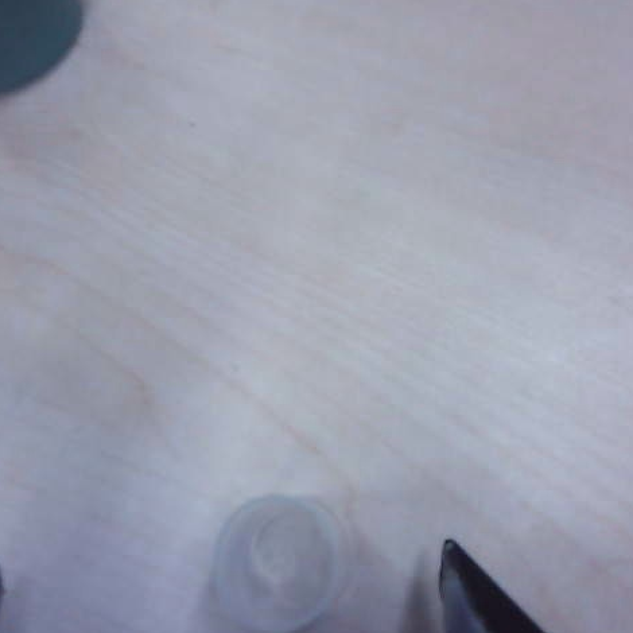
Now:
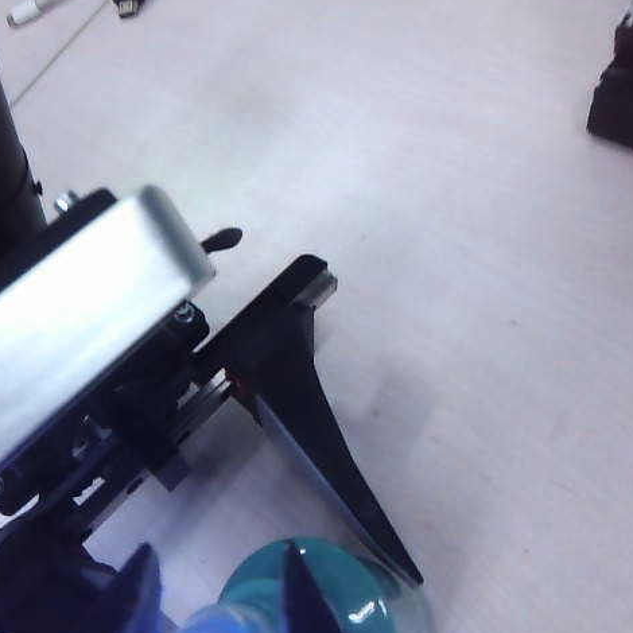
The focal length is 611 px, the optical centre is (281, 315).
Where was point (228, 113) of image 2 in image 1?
out of view
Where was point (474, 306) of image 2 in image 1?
out of view
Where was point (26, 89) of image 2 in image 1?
out of view
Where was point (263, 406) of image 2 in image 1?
moved
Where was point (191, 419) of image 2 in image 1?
moved
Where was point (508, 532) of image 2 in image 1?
[164, 121]
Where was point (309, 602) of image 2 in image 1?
on the gripper
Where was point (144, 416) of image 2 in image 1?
moved
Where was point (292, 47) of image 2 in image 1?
out of view
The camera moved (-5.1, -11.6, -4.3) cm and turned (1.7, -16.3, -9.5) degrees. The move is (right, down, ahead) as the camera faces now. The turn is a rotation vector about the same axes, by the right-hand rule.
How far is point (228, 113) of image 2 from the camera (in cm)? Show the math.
Same point in image 1: out of view, so can't triangulate
Depth by eye ≈ 32.7 cm
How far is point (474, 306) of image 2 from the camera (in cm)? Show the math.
Same point in image 1: out of view, so can't triangulate
Depth by eye ≈ 23.7 cm
